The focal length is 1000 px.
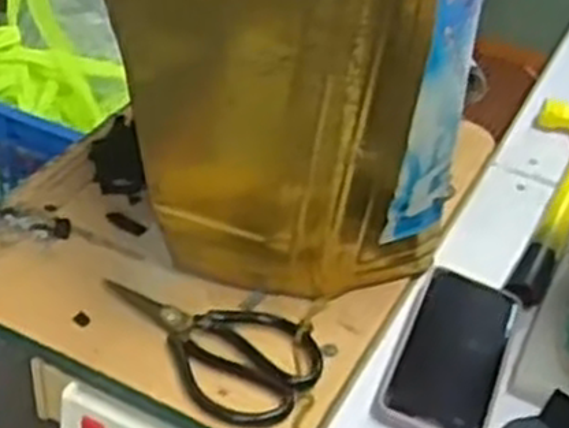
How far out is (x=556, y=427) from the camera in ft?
2.342

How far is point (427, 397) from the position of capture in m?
0.712

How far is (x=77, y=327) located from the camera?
73.6 cm

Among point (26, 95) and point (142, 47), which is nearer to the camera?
point (142, 47)

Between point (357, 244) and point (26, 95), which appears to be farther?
point (26, 95)

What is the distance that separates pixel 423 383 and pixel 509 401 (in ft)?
0.206

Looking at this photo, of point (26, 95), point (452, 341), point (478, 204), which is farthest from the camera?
point (26, 95)

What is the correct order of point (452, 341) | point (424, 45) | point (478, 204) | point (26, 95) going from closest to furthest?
point (424, 45)
point (452, 341)
point (478, 204)
point (26, 95)

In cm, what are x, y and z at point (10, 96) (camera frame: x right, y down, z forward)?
(-41.1, -17.6, 146.9)

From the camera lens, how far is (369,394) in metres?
0.710

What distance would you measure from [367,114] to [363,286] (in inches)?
7.32

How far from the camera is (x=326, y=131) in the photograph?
682mm

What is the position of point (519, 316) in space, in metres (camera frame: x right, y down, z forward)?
(0.180, 0.079, 0.781)

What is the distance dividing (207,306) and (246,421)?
0.108 metres

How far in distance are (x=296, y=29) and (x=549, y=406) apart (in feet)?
1.058

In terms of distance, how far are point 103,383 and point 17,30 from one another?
3.312 ft

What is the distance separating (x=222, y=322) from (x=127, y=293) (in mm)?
79

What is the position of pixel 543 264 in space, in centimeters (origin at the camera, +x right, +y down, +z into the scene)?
(20.7, 4.0, 81.0)

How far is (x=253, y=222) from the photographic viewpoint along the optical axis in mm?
745

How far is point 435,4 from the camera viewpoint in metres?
0.636

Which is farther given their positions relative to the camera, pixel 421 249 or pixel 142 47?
pixel 421 249

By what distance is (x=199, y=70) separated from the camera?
685 millimetres

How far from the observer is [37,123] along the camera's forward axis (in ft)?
4.448
